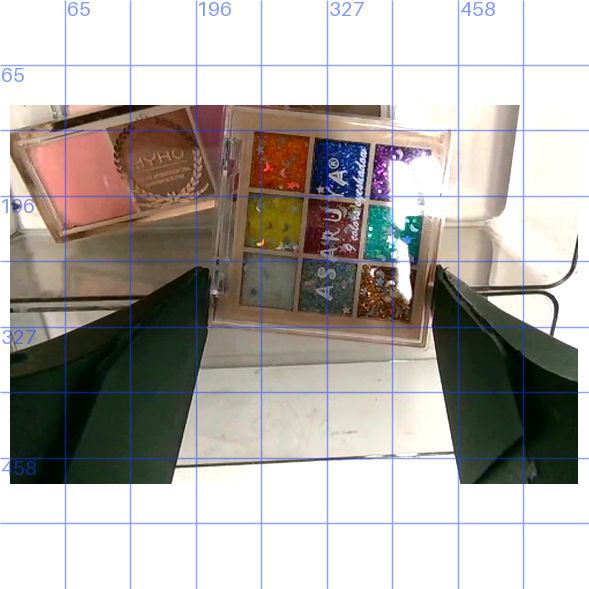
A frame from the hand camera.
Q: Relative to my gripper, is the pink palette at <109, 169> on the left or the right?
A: Left.
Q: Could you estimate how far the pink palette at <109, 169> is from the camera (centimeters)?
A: 17.2 centimeters.
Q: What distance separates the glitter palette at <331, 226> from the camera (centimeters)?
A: 13.8 centimeters.
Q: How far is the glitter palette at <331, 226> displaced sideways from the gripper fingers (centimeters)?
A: Right: 0.4 centimeters.
